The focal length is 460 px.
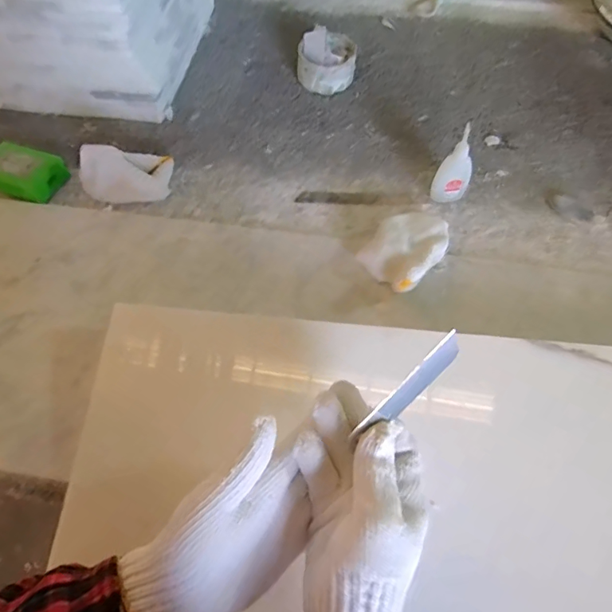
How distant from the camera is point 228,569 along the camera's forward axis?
0.277m

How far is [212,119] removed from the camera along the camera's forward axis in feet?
2.126

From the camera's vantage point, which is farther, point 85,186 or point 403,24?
point 403,24

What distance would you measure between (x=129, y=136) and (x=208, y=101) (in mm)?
123

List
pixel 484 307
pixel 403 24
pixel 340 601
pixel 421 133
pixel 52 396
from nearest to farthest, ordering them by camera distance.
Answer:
pixel 340 601 < pixel 52 396 < pixel 484 307 < pixel 421 133 < pixel 403 24

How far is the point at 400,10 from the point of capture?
0.781 meters

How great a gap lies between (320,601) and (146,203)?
47.3 centimetres

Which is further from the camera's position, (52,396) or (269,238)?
(269,238)

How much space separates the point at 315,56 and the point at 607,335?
523 millimetres

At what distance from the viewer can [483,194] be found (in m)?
0.587

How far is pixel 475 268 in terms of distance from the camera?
0.523 meters

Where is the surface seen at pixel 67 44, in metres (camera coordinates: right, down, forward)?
(-0.301, -0.331, 0.578)

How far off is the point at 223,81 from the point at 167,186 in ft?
0.722

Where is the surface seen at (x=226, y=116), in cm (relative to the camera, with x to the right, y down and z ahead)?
(-11.3, -26.9, 65.2)

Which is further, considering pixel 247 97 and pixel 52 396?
pixel 247 97

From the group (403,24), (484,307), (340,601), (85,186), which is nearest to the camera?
(340,601)

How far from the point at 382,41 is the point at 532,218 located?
0.396m

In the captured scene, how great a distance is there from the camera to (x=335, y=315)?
486mm

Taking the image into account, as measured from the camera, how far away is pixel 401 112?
65.4 cm

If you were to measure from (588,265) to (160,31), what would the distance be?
0.623 meters

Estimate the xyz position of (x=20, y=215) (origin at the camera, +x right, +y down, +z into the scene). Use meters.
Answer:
(-0.345, -0.109, 0.553)

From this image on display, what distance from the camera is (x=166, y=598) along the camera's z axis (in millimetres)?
260

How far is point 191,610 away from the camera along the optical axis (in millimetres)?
267
